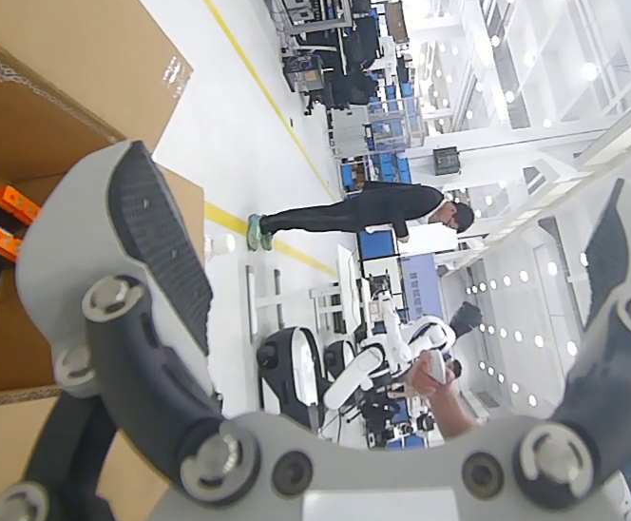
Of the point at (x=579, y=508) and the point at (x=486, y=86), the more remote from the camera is the point at (x=486, y=86).
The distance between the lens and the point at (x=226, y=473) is 7.4 cm.
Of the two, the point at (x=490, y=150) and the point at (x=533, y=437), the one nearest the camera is the point at (x=533, y=437).
